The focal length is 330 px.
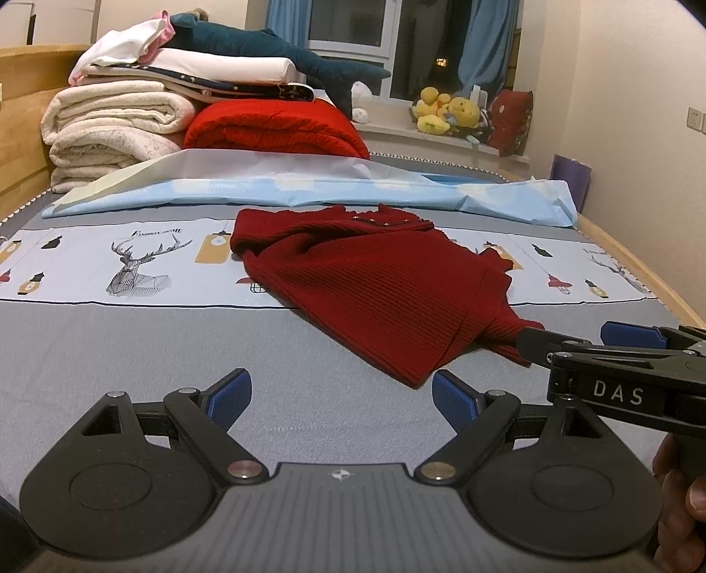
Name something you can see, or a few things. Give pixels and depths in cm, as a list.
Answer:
- bed sheet (155, 344): 39.3 cm
- dark red ribbed knit garment (375, 282): 47.1 cm

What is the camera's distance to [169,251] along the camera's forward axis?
1.936ft

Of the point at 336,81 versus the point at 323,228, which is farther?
the point at 336,81

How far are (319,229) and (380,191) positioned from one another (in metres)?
0.431

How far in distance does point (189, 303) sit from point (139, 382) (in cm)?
16.7

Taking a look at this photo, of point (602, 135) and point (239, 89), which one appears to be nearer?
point (239, 89)

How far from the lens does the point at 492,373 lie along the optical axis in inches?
16.37

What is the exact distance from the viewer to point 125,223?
68.5cm

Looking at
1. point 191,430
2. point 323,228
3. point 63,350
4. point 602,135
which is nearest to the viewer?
point 191,430

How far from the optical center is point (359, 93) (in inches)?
54.53

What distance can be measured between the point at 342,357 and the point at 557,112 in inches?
72.80

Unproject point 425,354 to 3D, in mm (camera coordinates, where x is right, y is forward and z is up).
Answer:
(102, 402, -76)

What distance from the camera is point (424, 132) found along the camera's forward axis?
4.895ft

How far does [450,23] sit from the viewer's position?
1754 millimetres

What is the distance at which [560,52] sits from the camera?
1147 mm

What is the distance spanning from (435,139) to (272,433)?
5.234 ft

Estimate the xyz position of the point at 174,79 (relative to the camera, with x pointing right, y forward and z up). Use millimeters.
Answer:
(-565, 814, 715)

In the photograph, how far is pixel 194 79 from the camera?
83.6 cm
